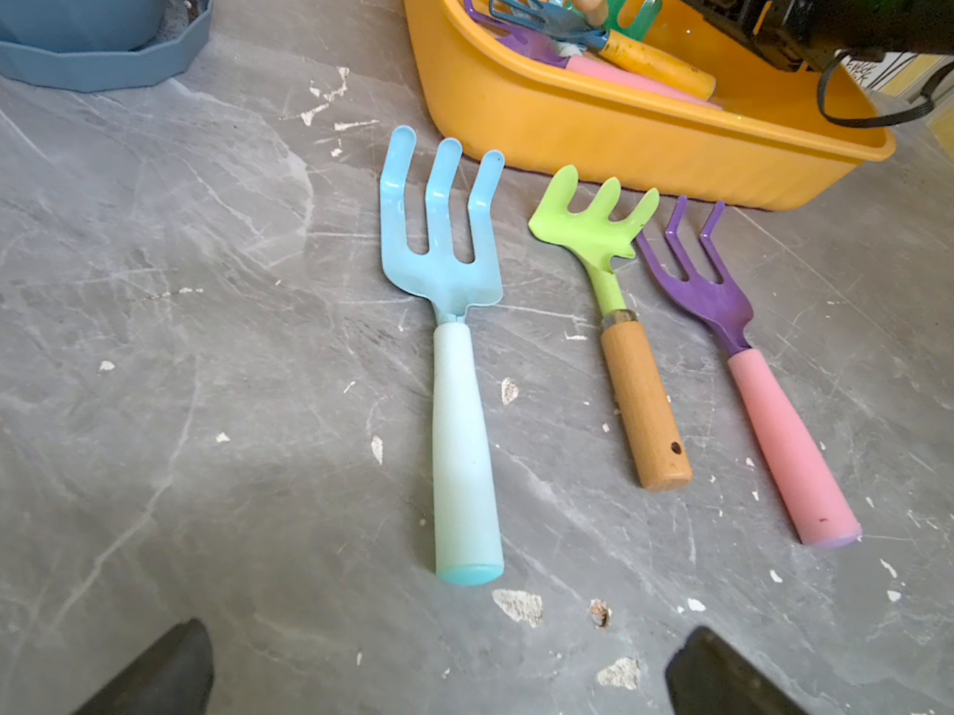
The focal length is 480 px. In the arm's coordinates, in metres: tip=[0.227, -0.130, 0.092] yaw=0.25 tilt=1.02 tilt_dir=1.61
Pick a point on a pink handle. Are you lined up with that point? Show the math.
Pink handle: at (825, 522)
Where the gripper would land if it went straight down: (352, 660)
Gap right in the picture: about 0.225 m
Gap up in the picture: about 0.055 m
Picture right, in the arm's axes = (cos(yaw), sin(yaw)) = (cos(0.25), sin(0.25)) = (0.969, 0.247)
Picture up, in the arm's axes = (-sin(yaw), cos(yaw)) = (-0.247, 0.969)
Move = gap right * picture right + gap up * picture up = 0.225 * (0.969, 0.247) + 0.055 * (-0.247, 0.969) = (0.204, 0.109) m
Target = tip + move = (0.227, -0.130) + (0.204, 0.109) = (0.431, -0.021) m
Length of the move = sqrt(0.204^2 + 0.109^2) = 0.231 m
Lined up (within 0.02 m)? 0.231 >= 0.02, so no
